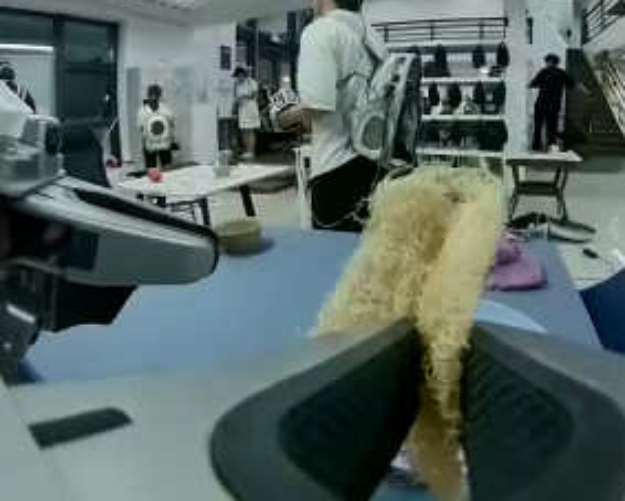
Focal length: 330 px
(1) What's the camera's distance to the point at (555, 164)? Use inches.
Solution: Close to 84.3 inches.
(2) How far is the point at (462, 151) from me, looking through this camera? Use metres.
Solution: The camera is 3.117 metres from the point at (462, 151).
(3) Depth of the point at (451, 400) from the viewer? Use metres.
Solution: The point at (451, 400) sits about 0.108 metres away.
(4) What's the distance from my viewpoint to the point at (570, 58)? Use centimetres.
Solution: Estimated at 295.0 centimetres.
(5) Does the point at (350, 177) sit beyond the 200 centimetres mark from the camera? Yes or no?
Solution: no
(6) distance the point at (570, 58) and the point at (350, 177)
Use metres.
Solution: ~4.331 metres
